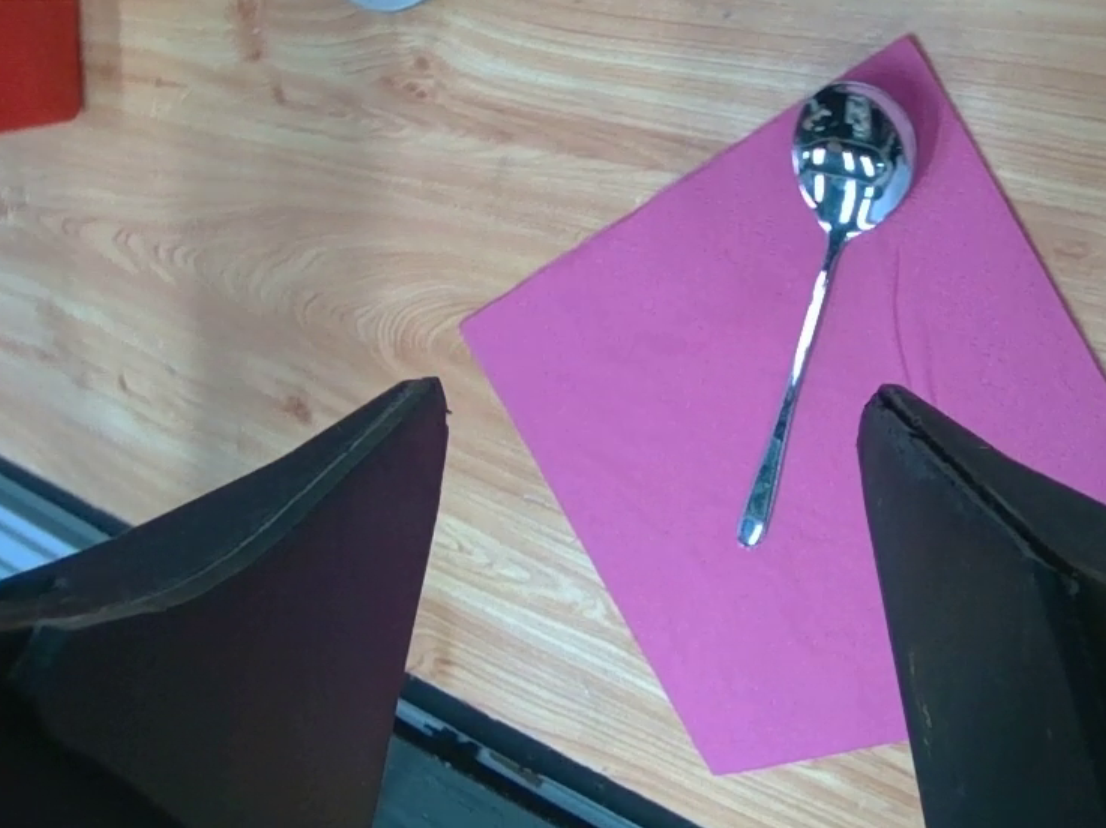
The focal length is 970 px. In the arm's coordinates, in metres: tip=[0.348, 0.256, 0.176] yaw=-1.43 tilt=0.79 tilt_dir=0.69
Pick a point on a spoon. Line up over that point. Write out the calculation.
Spoon: pixel (818, 317)
Going straight down, the gripper lands at: (904, 235)
Error right in the image ≈ -0.026 m
Error up in the image ≈ -0.029 m
Image right, in the arm's axes = (cos(yaw), sin(yaw)) = (cos(-1.43), sin(-1.43)) = (0.140, -0.990)
Image up, in the arm's axes = (-sin(yaw), cos(yaw)) = (0.990, 0.140)
Move = error right × image right + error up × image up = -0.026 × (0.140, -0.990) + (-0.029) × (0.990, 0.140) = (-0.032, 0.022) m
New position = tip + move = (0.348, 0.256) + (-0.032, 0.022) = (0.316, 0.278) m
Distance to move = √((-0.032)² + 0.022²) = 0.039 m
Already lined up (within 0.02 m)? 0.039 ≥ 0.02, so no
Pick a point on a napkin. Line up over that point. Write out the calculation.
Napkin: pixel (650, 429)
Going straight down, the gripper lands at: (904, 235)
Error right in the image ≈ -0.088 m
Error up in the image ≈ -0.077 m
Image right, in the arm's axes = (cos(yaw), sin(yaw)) = (cos(-1.43), sin(-1.43)) = (0.140, -0.990)
Image up, in the arm's axes = (-sin(yaw), cos(yaw)) = (0.990, 0.140)
Move = error right × image right + error up × image up = -0.088 × (0.140, -0.990) + (-0.077) × (0.990, 0.140) = (-0.089, 0.076) m
New position = tip + move = (0.348, 0.256) + (-0.089, 0.076) = (0.259, 0.332) m
Distance to move = √((-0.089)² + 0.076²) = 0.117 m
Already lined up (within 0.02 m)? 0.117 ≥ 0.02, so no
